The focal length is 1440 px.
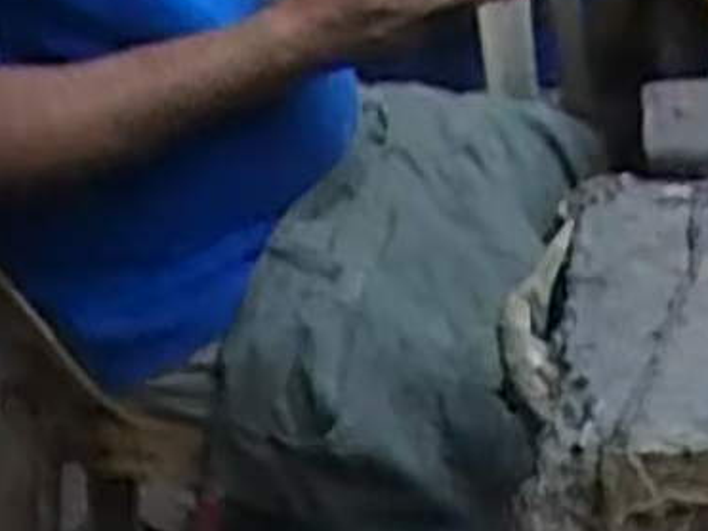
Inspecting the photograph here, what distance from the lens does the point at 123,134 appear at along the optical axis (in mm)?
952

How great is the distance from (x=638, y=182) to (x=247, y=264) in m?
0.412

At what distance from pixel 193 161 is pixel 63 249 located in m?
0.108

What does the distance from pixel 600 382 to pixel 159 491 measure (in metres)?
1.186

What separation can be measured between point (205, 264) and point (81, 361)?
0.127 m

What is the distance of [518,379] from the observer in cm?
53.1

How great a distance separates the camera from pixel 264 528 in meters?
1.557

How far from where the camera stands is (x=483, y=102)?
125.4 cm

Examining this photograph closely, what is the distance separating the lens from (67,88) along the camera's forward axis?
0.907 m

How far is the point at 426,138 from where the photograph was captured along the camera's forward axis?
47.49 inches

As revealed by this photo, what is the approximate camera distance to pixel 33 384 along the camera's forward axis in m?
1.157

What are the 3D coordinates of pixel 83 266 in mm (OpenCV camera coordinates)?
(-180, 2, 1014)

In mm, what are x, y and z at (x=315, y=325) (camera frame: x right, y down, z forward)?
(-25, 42, 1000)

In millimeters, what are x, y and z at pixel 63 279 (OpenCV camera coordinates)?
(-195, 11, 1025)

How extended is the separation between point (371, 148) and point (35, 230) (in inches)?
10.13

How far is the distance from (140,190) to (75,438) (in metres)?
0.265

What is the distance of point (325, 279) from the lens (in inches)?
39.52

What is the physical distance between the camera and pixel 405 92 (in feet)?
4.111
